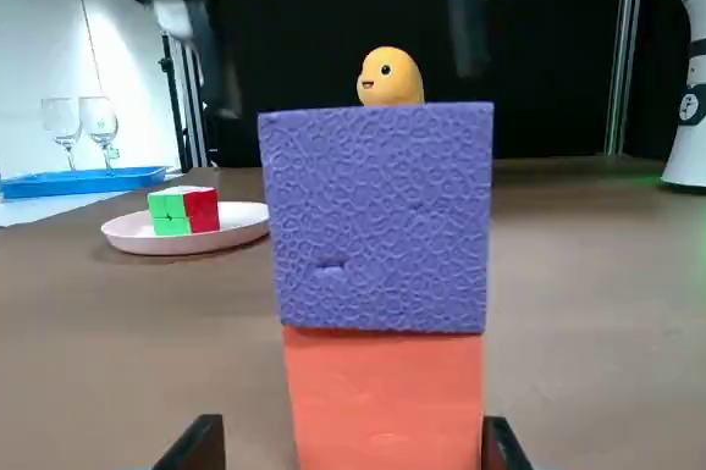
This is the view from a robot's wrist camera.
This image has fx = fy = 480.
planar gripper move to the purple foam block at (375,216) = Right: 0.007 m, then up: 0.068 m.
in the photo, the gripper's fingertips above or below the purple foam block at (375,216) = Below.
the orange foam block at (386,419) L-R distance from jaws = Right: 0.010 m.
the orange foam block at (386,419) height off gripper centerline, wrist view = Up: 0.005 m.
